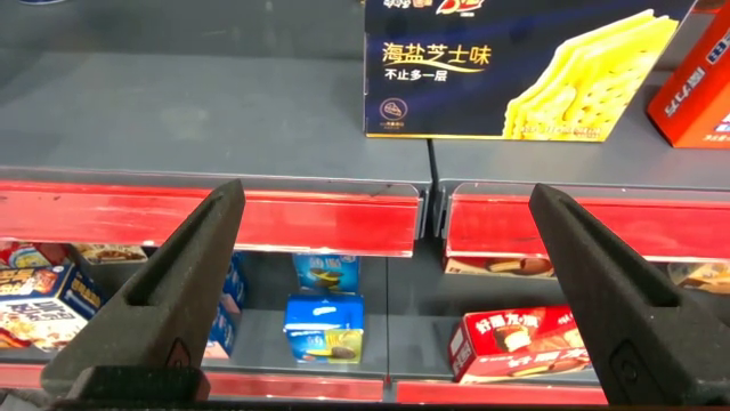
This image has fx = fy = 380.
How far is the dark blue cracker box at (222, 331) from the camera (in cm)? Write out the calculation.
True size ≈ 5.9 cm
Endpoints: (216, 358), (227, 315)
Size in pixels = √((227 − 216)² + (358 − 315)²) = 44 px
Distance from the camera = focal length × true size / size in pixels = 380 × 5.9 / 44 = 51.0 cm
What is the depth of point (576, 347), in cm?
45.5
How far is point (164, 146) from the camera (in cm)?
24.6
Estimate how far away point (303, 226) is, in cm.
23.2
